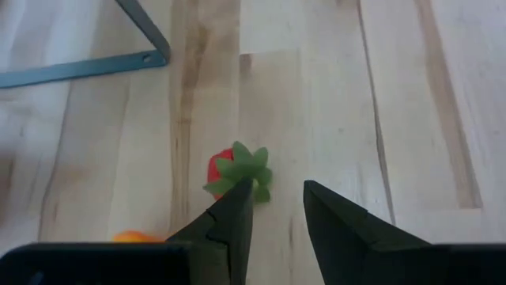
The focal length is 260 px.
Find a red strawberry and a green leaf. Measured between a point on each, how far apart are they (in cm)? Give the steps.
Red strawberry: pixel (225, 154), depth ≈ 14.6 cm
Green leaf: pixel (218, 186), depth ≈ 14.0 cm
Difference across the image ≈ 1.7 cm
Depth difference = 14.6 - 14.0 = 0.6 cm
Total distance = sqrt(difference across the image^2 + depth difference^2) = sqrt(1.7^2 + 0.6^2) = 1.8 cm
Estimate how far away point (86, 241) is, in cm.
16.7
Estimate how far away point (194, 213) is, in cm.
15.9
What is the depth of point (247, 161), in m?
0.144
